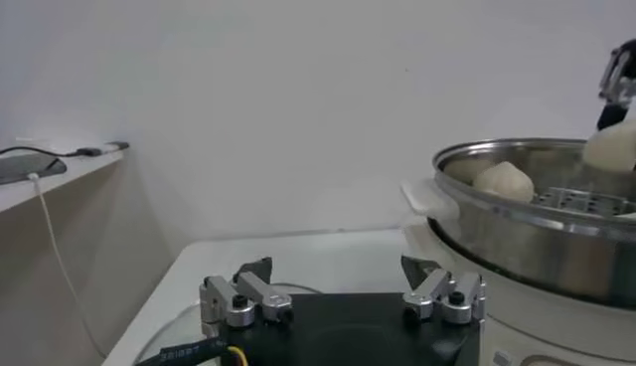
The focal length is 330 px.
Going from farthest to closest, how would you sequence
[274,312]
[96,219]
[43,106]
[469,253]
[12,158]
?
[96,219], [43,106], [12,158], [469,253], [274,312]

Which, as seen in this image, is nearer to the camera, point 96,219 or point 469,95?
point 469,95

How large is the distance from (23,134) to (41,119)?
1.99 inches

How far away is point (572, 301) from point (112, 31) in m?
0.74

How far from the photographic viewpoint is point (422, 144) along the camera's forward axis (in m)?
0.65

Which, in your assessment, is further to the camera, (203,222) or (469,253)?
(203,222)

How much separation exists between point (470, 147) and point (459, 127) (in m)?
0.20

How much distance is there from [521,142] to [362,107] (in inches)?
10.87

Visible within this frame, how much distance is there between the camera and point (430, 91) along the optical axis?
618mm

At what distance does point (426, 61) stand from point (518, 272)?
0.44 m

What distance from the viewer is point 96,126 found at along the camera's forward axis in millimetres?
623

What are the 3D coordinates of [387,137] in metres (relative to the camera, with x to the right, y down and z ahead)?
(0.130, -0.095, 0.646)

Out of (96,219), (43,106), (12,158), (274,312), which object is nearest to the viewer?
(274,312)

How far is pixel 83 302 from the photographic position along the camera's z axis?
0.74 m

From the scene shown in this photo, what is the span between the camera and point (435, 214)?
33.4 cm

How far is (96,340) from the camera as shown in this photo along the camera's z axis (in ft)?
2.55

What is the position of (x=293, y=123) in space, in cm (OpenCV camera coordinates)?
(-5.3, -12.0, 63.2)

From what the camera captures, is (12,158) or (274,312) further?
(12,158)

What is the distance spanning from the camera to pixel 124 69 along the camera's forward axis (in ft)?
1.94

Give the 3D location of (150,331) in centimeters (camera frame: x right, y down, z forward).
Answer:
(-24.1, 20.5, 45.7)

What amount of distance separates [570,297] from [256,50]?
56.4 centimetres

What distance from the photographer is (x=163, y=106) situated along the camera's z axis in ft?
2.02

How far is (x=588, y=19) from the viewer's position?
581 mm
